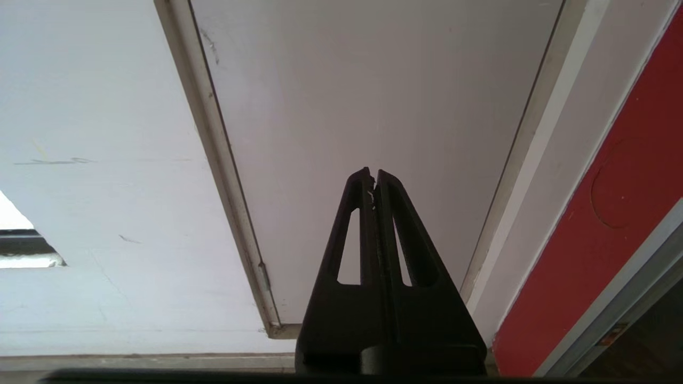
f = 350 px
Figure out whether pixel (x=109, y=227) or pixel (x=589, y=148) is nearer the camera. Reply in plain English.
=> Pixel (x=589, y=148).
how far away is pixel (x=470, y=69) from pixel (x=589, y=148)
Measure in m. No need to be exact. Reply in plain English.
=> Somewhere around 0.25 m.
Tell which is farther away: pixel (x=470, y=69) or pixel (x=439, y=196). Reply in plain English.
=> It's pixel (x=439, y=196).
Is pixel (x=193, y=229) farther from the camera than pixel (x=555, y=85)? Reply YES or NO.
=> YES.
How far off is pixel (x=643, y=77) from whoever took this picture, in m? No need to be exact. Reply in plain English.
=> Roughly 0.49 m from the viewpoint.
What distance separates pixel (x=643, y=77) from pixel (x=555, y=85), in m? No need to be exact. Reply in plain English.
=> Best guess: 0.11 m.
